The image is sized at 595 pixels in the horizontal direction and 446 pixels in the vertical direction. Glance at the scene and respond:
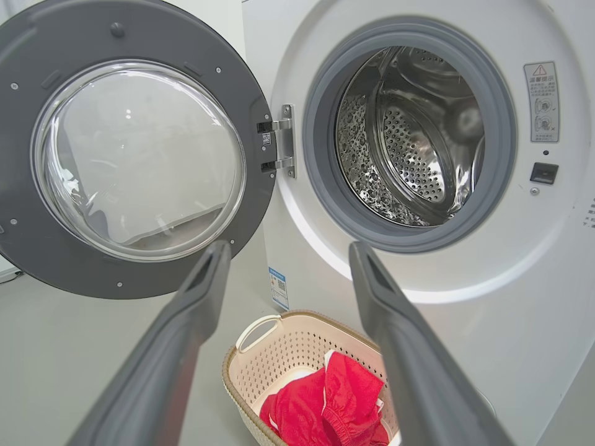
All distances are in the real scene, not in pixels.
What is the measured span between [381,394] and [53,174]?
1.825 ft

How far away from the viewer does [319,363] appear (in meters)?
0.570

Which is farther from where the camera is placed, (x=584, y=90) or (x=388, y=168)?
(x=388, y=168)

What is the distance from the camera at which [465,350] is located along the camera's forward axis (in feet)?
1.388

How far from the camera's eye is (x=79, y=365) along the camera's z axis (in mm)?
615

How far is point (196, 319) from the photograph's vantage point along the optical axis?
75mm

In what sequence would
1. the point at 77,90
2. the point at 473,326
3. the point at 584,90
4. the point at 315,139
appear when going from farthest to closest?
the point at 315,139 → the point at 473,326 → the point at 77,90 → the point at 584,90

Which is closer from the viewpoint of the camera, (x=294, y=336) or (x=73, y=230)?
(x=73, y=230)

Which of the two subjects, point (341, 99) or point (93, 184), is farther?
point (341, 99)

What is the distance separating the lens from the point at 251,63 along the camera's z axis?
0.526 meters

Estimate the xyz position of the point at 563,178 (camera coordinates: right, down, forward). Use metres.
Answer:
(0.260, -0.044, 0.310)

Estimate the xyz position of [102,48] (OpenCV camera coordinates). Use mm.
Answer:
(-222, -199, 340)

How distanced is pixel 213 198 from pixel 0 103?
10.51 inches

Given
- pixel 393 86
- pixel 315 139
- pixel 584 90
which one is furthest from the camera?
pixel 393 86

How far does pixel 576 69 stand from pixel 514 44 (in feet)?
0.192

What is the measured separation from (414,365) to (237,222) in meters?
0.477

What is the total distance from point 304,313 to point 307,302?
87 millimetres

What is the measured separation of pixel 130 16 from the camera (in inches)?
13.81

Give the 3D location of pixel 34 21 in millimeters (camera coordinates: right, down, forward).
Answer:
(-268, -206, 295)

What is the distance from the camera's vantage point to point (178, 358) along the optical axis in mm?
64

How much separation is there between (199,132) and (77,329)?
0.653 meters

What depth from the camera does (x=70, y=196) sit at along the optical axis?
351 millimetres

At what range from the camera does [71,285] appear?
14.90 inches
